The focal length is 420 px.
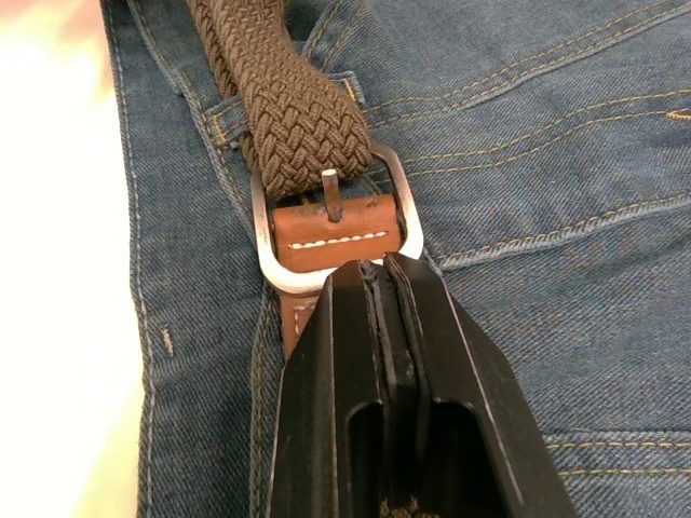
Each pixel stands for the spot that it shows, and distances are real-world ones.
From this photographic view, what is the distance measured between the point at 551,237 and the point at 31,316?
14.0 centimetres

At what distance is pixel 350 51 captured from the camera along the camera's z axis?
0.147 m

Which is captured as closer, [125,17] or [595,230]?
[595,230]

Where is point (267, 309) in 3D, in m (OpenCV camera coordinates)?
(-0.019, 0.013, 0.106)

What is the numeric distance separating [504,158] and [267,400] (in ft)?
0.316

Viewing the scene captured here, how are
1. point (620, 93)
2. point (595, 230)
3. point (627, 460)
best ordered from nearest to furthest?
1. point (627, 460)
2. point (595, 230)
3. point (620, 93)

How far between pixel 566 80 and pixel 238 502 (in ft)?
0.521

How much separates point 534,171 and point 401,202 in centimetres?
4.6

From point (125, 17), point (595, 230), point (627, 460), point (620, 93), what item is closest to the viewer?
point (627, 460)

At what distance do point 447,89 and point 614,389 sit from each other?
0.102m

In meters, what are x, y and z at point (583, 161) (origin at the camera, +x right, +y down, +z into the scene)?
(0.070, -0.028, 0.124)

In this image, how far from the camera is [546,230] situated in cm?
11.1

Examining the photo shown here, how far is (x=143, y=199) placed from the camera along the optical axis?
0.418ft

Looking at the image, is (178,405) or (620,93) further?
(620,93)

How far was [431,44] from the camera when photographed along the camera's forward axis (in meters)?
0.155

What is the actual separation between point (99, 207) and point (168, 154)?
0.026 meters

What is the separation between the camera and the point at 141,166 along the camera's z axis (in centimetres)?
13.5

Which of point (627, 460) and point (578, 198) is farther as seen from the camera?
point (578, 198)

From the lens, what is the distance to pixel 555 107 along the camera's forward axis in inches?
5.44

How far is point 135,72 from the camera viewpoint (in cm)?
16.1

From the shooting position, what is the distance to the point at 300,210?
10.7 cm

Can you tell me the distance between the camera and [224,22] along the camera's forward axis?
0.416 ft

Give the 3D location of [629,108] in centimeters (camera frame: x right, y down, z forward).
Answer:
(9.2, -4.8, 13.7)
